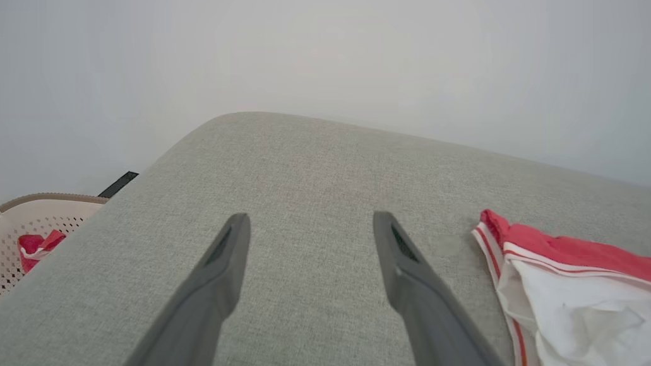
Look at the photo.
* **point (600, 284) distance from lens:** 214mm
* **depth at point (543, 131):** 553mm
* **point (533, 365) distance to camera:** 187mm
* **camera distance difference point (103, 134) vs point (420, 305):** 684mm
* **point (21, 306) vs point (535, 100) closest:** point (21, 306)
